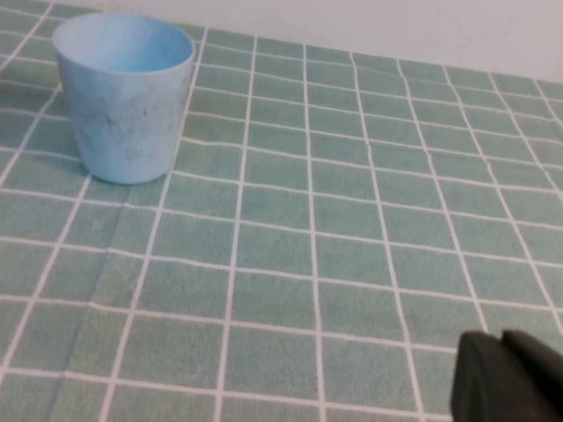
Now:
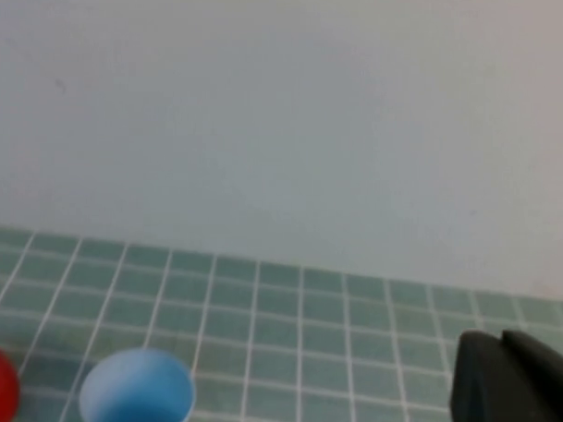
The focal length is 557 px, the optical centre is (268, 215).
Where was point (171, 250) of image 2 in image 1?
[155, 20]
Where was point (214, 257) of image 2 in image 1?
[206, 28]
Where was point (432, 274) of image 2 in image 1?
[448, 51]
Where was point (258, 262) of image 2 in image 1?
[255, 37]
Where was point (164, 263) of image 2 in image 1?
hidden
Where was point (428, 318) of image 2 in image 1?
[446, 90]
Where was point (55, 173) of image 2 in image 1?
out of view
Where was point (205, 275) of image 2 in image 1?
[195, 41]
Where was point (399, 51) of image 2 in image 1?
out of view
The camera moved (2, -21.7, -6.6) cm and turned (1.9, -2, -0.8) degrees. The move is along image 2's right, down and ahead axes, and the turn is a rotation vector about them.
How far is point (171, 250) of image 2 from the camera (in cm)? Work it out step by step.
Match in image 1: (155, 20)
Lens distortion: small
With the camera's turn undone = (155, 20) rotated by (-1.9, 2, 0.8) degrees = (179, 40)
Shift in y = 40 − 250 = -210 px
Pixels from centre = 40 − 215 = -175 px
Depth = (focal length × move down − pixels from centre × move ahead) / shift = (557 × (-21.7) − (-175) × (-6.6)) / (-210) = (-12086.9 − 1155) / (-210) = -13241.9 / (-210) = 63.1 cm
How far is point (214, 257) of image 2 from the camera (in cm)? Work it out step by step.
Match in image 1: (206, 28)
Lens distortion: small
With the camera's turn undone = (206, 28) rotated by (-1.9, 2, 0.8) degrees = (229, 48)
Shift in y = 48 − 257 = -209 px
Pixels from centre = 48 − 215 = -167 px
Depth = (focal length × move down − pixels from centre × move ahead) / shift = (557 × (-21.7) − (-167) × (-6.6)) / (-209) = (-12086.9 − 1102.2) / (-209) = -13189.1 / (-209) = 63.1 cm
